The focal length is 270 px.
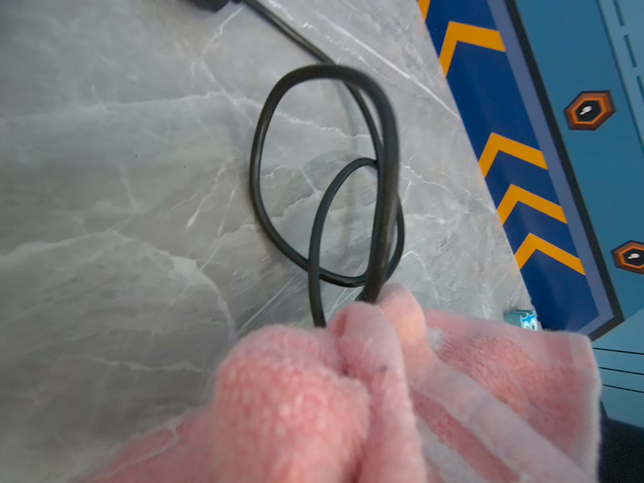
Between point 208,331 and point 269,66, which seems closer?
point 208,331

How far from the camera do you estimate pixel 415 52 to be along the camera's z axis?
0.33m

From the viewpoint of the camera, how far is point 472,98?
418 millimetres

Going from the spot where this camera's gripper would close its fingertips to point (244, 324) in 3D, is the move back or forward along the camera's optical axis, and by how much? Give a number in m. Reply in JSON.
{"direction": "forward", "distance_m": 0.063}

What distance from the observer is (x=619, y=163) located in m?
0.33

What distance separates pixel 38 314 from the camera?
113 mm

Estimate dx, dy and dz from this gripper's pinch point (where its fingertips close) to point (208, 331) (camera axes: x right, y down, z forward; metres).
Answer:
(-0.063, -0.004, 0.052)

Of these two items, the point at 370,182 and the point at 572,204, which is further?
the point at 572,204

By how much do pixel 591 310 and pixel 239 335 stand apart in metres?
0.55

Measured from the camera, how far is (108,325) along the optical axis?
0.12 m

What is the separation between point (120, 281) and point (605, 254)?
0.56m

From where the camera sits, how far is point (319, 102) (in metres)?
0.22

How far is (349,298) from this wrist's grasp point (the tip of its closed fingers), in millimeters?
111

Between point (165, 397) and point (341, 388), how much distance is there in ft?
0.37

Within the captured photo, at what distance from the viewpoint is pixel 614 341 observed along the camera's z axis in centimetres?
41.8

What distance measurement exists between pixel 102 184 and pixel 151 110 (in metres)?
0.05

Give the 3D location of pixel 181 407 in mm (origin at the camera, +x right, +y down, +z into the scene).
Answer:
(-69, 76, 136)

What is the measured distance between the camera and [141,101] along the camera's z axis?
146mm

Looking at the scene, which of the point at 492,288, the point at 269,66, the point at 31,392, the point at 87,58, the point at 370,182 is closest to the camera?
the point at 31,392

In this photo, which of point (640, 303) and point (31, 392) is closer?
point (31, 392)

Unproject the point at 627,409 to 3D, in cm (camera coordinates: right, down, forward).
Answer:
(51.6, 26.5, 44.7)

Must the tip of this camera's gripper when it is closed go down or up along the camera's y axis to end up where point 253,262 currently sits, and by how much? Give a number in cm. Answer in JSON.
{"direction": "up", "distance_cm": 3.7}

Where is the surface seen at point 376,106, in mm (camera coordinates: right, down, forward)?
(24, -55, 115)

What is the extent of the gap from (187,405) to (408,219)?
220 mm

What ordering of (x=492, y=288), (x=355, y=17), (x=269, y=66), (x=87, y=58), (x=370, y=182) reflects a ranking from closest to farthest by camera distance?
(x=87, y=58), (x=269, y=66), (x=370, y=182), (x=355, y=17), (x=492, y=288)

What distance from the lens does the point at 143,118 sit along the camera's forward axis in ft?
0.48

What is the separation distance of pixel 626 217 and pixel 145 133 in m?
0.54
